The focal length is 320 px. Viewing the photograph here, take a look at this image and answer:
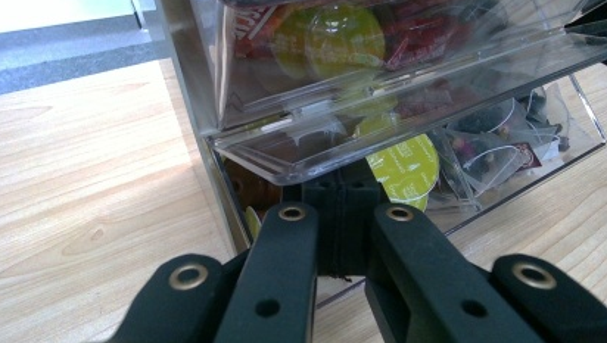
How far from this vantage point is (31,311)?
8.09 inches

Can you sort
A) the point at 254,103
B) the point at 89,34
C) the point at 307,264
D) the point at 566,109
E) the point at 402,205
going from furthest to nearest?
the point at 89,34 > the point at 566,109 > the point at 254,103 > the point at 402,205 > the point at 307,264

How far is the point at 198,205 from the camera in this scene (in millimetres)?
259

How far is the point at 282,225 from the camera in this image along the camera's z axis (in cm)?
7.4

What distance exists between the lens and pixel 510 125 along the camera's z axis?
0.214 meters

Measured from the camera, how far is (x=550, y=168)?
0.679 feet

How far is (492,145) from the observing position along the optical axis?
19.7cm

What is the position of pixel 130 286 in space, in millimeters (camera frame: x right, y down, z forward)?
(-118, 79, 219)

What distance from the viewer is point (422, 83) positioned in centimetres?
16.3

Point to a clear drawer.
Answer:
[405, 109]

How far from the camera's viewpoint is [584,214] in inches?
10.99

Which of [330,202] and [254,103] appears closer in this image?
[330,202]

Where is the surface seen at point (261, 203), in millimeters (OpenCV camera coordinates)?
(-22, 17, 171)

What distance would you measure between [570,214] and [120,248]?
373mm

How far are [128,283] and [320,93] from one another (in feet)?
0.605

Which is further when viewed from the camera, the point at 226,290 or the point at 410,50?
the point at 410,50

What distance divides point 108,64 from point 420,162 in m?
1.552

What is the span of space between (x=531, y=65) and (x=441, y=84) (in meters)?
0.049
